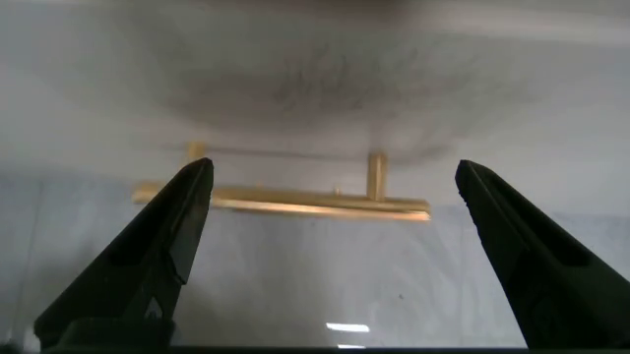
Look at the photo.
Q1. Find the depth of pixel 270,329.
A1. Roughly 0.562 metres.

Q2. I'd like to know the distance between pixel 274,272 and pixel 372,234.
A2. approx 0.187 metres

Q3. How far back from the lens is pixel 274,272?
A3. Estimated at 0.568 metres.

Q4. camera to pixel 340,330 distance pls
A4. It's 0.561 metres away.

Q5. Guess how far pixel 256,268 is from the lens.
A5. 0.567 metres from the camera.

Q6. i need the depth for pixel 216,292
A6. That's 0.562 metres.

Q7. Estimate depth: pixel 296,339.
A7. 0.567 metres from the camera.

